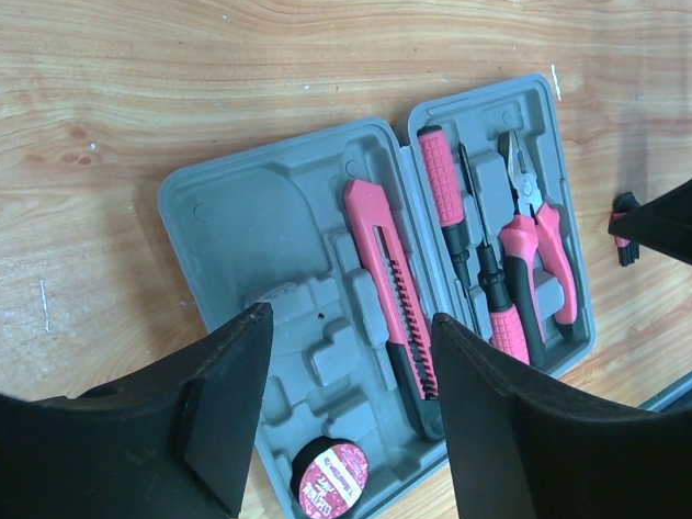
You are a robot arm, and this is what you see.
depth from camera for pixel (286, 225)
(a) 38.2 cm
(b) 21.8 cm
(b) 21.8 cm
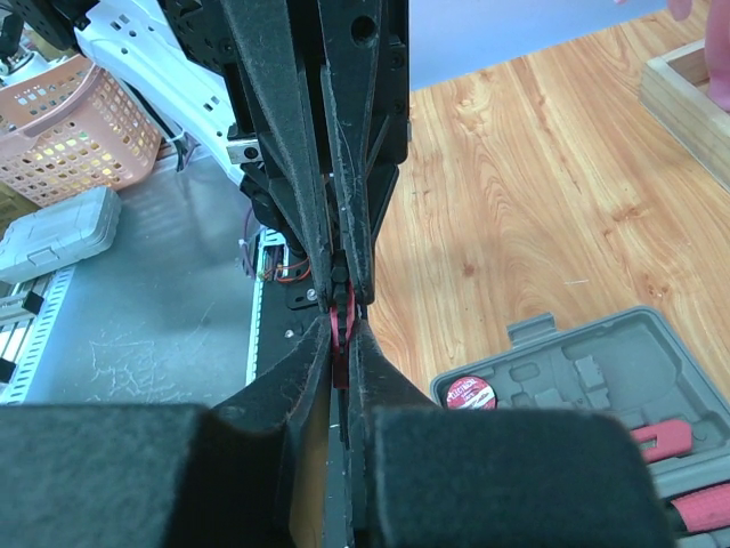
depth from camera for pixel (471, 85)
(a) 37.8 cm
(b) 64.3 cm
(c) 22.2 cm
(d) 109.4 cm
(b) 64.3 cm
